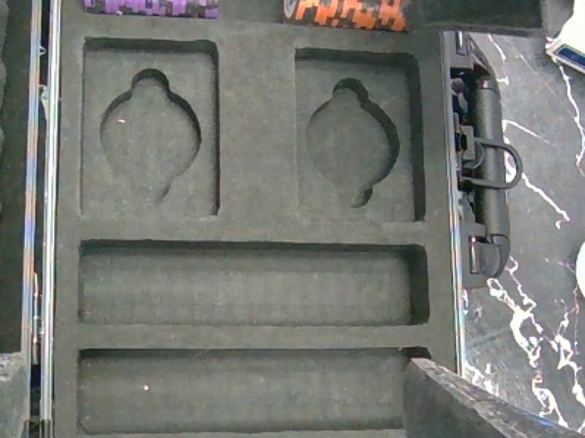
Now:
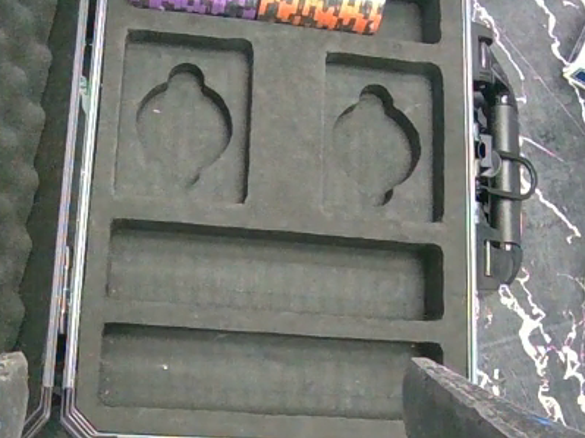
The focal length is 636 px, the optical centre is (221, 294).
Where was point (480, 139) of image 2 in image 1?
[460, 131]
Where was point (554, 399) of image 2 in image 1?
[549, 390]
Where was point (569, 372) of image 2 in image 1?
[563, 362]
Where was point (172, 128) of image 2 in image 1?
[138, 138]
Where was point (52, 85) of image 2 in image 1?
[9, 102]
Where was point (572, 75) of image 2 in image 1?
[555, 52]
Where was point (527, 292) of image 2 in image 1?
[516, 282]
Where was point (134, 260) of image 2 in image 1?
[107, 279]
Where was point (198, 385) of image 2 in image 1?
[181, 405]
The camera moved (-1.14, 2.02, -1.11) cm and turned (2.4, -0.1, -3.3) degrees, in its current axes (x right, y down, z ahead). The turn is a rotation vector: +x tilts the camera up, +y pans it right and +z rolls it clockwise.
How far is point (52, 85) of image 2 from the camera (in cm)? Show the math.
Same point in image 1: (9, 102)
Lens distortion: small
Without the rotation = (9, 102) rotated by (-2.4, 0.1, 3.3) degrees = (23, 119)
Shift in y = 119 - 85 = 34 px
Pixels from centre = 119 - 294 = -175 px
Depth = (focal length * move down - pixels from centre * move ahead) / shift = (636 * 2.02 - (-175) * (-1.11)) / 34 = (1284.72 - 194.25) / 34 = 1090.47 / 34 = 32.1 cm
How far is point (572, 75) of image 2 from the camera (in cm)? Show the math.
Same point in image 1: (555, 52)
Lens distortion: small
Without the rotation = (555, 52) rotated by (-2.4, 0.1, 3.3) degrees = (564, 101)
Shift in y = 101 - 75 = 26 px
Pixels from centre = 101 - 294 = -193 px
Depth = (focal length * move down - pixels from centre * move ahead) / shift = (636 * 2.02 - (-193) * (-1.11)) / 26 = (1284.72 - 214.23) / 26 = 1070.49 / 26 = 41.2 cm
